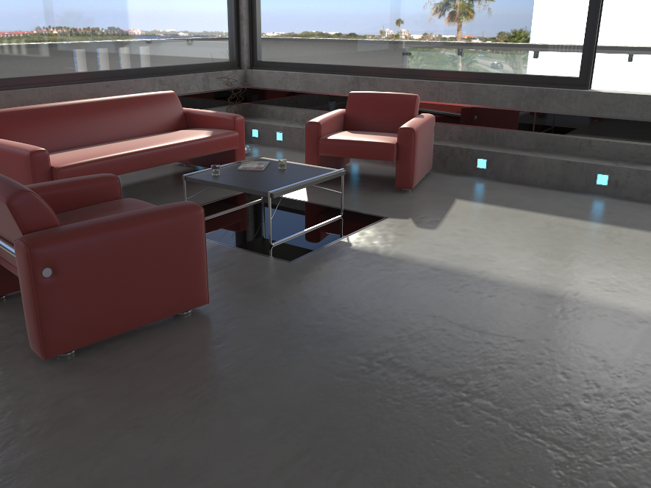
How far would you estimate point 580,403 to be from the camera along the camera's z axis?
9.99 feet

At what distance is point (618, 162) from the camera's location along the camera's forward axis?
6.67 metres

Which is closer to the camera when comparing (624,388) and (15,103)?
(624,388)

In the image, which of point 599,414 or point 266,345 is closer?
point 599,414

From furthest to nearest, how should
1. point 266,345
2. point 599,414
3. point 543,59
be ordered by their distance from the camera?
1. point 543,59
2. point 266,345
3. point 599,414

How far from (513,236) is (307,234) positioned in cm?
167

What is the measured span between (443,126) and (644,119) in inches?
85.8

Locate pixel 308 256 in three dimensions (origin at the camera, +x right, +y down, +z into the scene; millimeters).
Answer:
(-126, 96, 4845)

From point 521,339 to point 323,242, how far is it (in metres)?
1.95

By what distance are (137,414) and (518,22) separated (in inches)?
242

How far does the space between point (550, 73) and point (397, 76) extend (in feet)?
6.06

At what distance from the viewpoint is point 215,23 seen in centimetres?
892

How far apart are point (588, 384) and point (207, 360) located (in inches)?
74.7

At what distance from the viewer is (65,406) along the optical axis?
295 centimetres

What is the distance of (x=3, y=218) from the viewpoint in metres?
3.33

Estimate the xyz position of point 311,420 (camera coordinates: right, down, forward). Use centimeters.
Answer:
(-6, 78, 288)

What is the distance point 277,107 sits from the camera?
9.21 metres

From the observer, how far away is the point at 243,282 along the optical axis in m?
4.36

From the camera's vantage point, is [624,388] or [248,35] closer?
[624,388]

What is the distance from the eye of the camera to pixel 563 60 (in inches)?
278

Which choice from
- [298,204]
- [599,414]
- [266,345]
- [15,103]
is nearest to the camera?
[599,414]

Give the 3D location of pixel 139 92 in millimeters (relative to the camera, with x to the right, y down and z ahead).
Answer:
(-2274, -1856, 7911)

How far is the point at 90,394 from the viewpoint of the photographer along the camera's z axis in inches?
120
